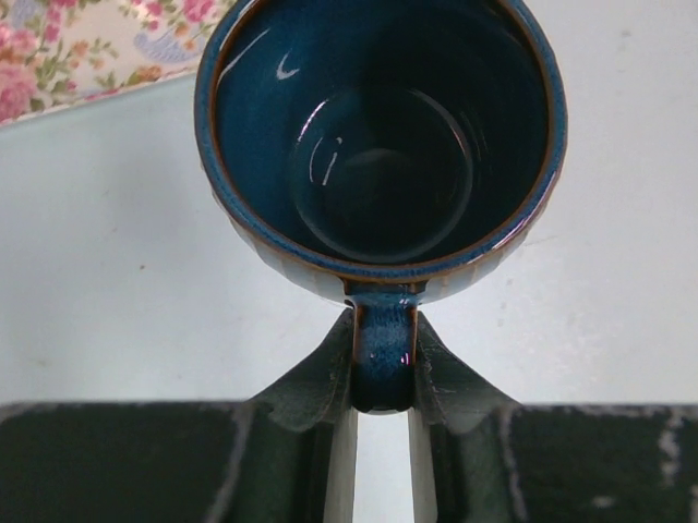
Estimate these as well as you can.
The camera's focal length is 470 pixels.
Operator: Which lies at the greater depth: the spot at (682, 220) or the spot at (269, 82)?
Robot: The spot at (682, 220)
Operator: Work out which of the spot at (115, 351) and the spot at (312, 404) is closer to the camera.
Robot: The spot at (312, 404)
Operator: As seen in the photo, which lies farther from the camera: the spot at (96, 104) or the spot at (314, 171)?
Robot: The spot at (96, 104)
